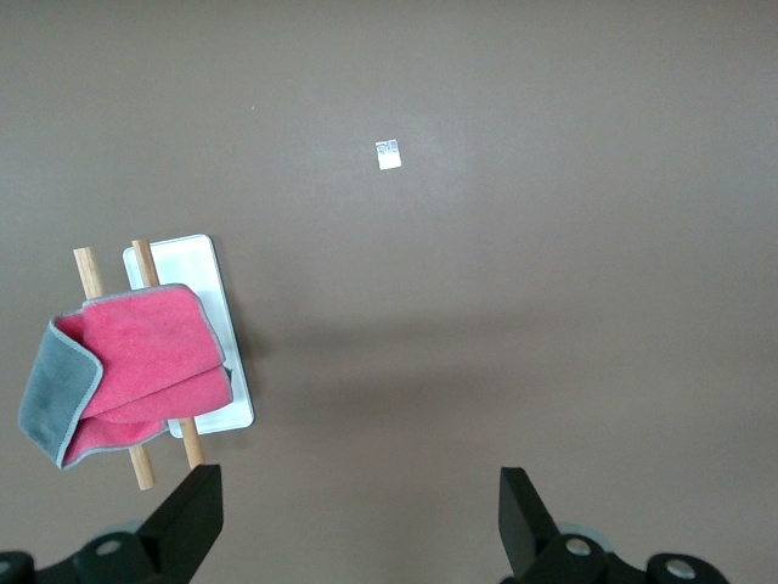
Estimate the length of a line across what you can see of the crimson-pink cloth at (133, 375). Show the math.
Physical size ~ 13.9 cm
Edge pixels: (111, 296), (151, 435)
Size in the image = sqrt((151 - 111)**2 + (435 - 296)**2) = 145 px
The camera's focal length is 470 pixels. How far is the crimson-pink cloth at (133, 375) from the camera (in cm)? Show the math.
Distance = focal length * physical size / size in the image = 470 * 13.9 / 145 = 45.1 cm
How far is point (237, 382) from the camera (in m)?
0.57
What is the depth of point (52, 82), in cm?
53.0
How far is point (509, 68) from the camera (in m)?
0.52
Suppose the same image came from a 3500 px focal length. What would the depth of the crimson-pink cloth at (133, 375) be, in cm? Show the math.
Distance = focal length * physical size / size in the image = 3500 * 13.9 / 145 = 335.5 cm
